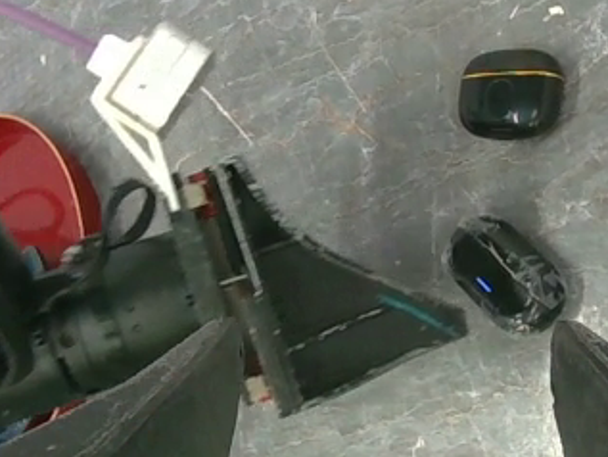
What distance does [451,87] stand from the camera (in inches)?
15.89

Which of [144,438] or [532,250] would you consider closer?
[144,438]

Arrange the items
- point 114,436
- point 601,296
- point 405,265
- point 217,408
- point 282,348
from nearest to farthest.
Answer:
1. point 114,436
2. point 217,408
3. point 282,348
4. point 601,296
5. point 405,265

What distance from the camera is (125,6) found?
59.9 centimetres

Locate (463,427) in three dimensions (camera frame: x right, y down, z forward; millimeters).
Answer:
(81, 101, 373)

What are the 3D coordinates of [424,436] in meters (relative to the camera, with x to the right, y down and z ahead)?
(0.063, 0.109, 0.387)

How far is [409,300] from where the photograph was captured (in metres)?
0.302

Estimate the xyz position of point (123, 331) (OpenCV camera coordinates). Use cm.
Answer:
(-6.8, 3.9, 29.9)

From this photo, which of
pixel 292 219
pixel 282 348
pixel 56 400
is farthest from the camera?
pixel 292 219

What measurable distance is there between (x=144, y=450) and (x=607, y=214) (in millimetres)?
294

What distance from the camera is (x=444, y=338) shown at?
306mm

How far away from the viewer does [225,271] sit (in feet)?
0.939

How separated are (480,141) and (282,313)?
160 mm

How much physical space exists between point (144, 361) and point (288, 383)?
62mm

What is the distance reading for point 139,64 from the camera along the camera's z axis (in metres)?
0.303

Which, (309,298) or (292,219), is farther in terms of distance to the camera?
(292,219)

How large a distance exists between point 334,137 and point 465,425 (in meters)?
0.184

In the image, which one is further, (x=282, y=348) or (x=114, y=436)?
(x=282, y=348)

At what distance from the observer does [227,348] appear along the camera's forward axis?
141 millimetres

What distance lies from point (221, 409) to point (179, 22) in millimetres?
462

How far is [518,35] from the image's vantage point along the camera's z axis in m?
0.381

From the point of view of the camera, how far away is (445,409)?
380 mm

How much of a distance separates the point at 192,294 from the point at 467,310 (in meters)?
0.154
